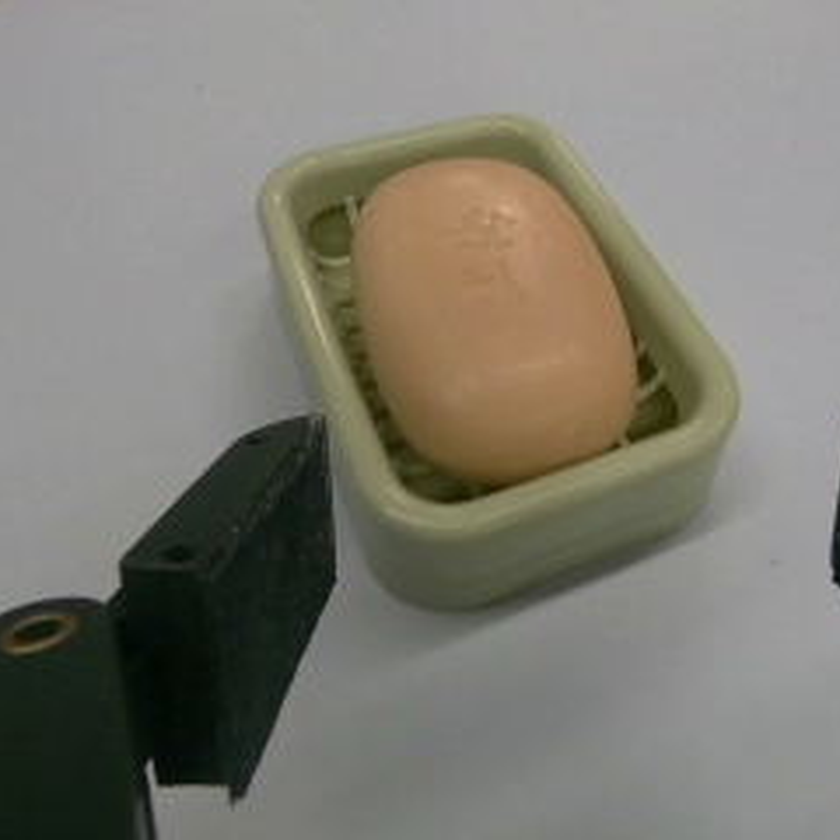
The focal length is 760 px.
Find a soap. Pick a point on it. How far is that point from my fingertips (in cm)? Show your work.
Where the fingertips would meet: pixel (569, 470), depth ≈ 11.4 cm
Soap: pixel (491, 320), depth ≈ 15.6 cm
Forward = object depth - fingertip depth = 15.6 - 11.4 = 4.2 cm
Right of the fingertips ≈ -1.2 cm
Down from the fingertips ≈ -2.8 cm
Total distance = √(forward² + right² + down²) = √(4.2² + (-1.2)² + (-2.8)²) = 5.2 cm
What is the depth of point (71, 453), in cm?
18.4
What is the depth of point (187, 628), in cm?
6.6
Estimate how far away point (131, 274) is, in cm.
21.9
